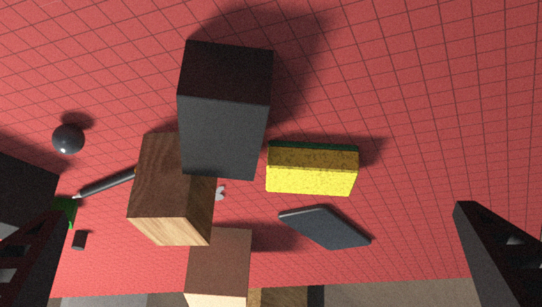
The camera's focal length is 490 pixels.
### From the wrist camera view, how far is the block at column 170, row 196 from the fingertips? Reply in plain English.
Roughly 32.6 centimeters.

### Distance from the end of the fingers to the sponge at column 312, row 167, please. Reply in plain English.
The fingertips are 33.7 centimeters from the sponge at column 312, row 167.

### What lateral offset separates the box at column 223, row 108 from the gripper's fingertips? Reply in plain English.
That's 2.5 centimeters to the left.

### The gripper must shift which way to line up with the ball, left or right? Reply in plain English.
It's left for the ball.

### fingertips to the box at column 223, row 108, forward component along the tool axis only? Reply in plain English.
Roughly 19.6 centimeters.

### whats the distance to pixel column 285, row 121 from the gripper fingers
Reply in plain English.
About 32.2 centimeters.

